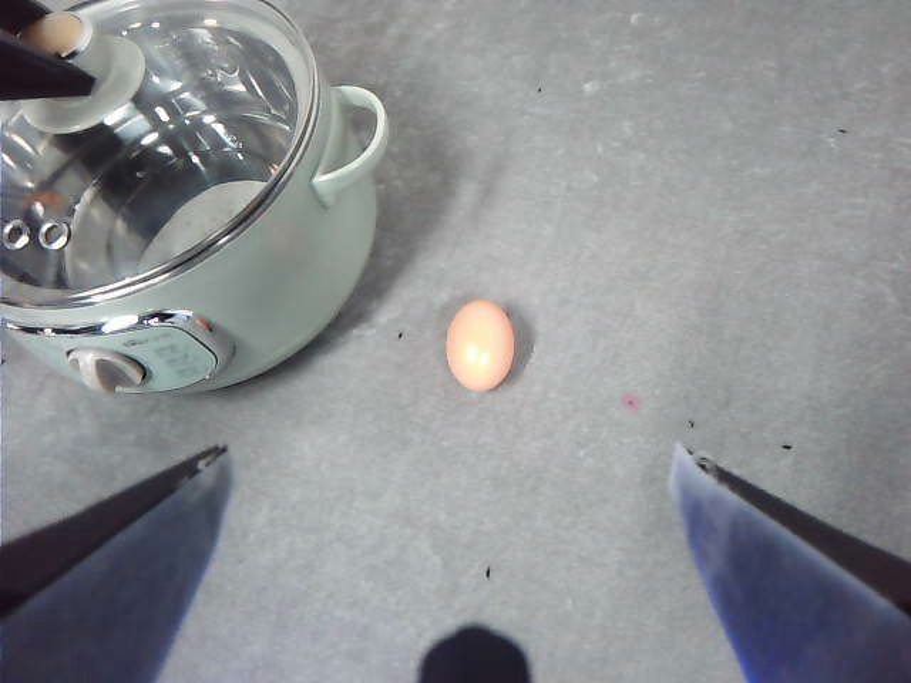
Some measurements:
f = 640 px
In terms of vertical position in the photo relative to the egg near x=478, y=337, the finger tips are further down.
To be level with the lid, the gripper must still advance 14 inches.
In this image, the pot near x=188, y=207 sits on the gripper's left.
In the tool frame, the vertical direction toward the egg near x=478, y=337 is down.
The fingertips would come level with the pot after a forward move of 15 inches.
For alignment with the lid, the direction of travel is left.
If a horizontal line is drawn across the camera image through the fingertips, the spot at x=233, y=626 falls below it.
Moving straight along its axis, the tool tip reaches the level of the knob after 8 inches.
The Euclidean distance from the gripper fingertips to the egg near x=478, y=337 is 10 inches.
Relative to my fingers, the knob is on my left.
